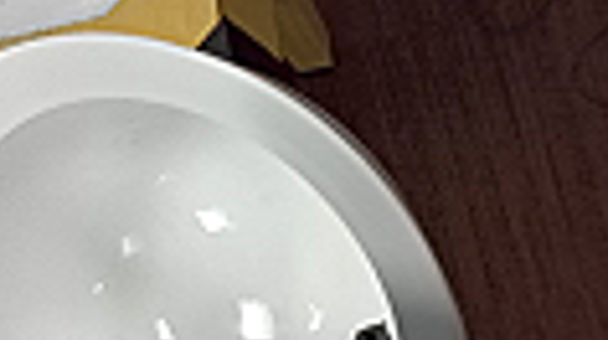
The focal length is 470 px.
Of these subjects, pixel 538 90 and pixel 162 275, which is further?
pixel 538 90

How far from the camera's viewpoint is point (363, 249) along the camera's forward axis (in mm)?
154

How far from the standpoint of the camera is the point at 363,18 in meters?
1.012

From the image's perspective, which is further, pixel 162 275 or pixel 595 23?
pixel 595 23

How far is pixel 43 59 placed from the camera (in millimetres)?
160

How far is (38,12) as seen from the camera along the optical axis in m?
0.317

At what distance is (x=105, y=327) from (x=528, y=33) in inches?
37.88

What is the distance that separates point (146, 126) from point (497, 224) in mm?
911

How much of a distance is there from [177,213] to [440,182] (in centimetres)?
86.2

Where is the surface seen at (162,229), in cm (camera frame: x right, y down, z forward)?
(-5.3, 2.2, 18.3)

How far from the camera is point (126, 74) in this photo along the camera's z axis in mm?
157

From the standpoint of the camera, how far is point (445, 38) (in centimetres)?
95.8

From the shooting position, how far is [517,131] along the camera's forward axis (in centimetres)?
92.7

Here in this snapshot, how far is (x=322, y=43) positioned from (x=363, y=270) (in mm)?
783

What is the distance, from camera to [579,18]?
34.67 inches

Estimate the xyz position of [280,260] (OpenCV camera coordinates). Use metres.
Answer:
(-0.008, 0.034, 0.180)
